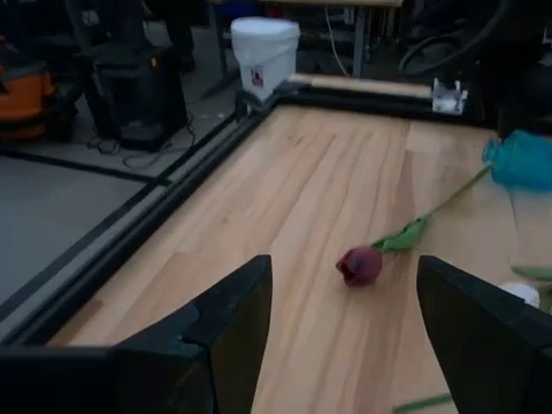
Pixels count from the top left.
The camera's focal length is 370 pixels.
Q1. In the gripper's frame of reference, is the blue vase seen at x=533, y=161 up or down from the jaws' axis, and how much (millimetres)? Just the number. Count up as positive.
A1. -43

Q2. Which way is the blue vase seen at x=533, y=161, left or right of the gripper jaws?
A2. right

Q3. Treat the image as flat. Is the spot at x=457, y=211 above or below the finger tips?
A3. above

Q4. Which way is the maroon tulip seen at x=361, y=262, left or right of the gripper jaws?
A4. right

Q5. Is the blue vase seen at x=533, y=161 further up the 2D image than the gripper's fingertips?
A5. yes

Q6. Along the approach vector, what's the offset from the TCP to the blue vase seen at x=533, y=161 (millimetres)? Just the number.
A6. 351

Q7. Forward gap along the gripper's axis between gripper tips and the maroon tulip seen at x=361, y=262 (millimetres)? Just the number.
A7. 202

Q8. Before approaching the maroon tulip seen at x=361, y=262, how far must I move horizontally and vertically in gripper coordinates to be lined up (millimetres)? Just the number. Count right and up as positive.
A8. (30, -103)

